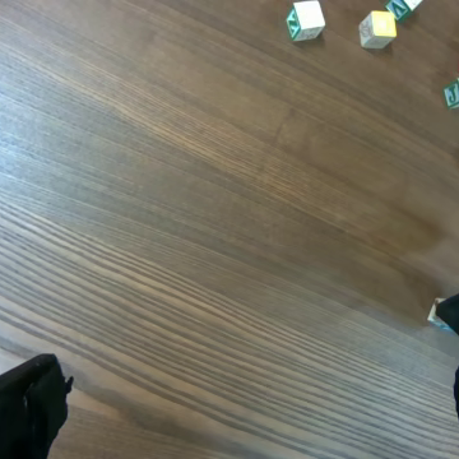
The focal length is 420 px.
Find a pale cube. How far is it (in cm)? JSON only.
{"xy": [305, 19], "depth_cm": 45.3}
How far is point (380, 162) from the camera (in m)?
0.499
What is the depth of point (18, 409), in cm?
7.8
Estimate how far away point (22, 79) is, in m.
0.394
